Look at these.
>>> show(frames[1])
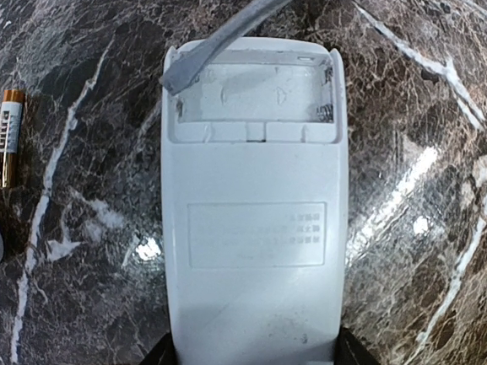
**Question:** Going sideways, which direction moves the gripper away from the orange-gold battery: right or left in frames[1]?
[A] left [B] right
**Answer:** [B] right

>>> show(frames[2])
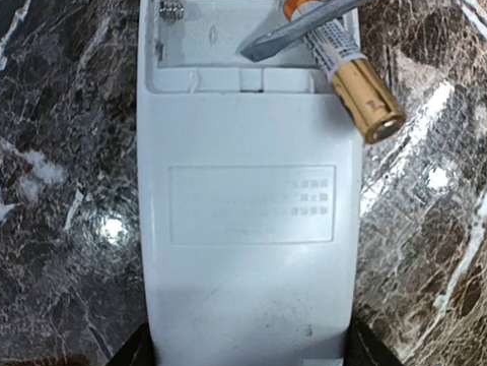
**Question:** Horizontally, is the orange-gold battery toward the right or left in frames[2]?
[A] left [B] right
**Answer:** [B] right

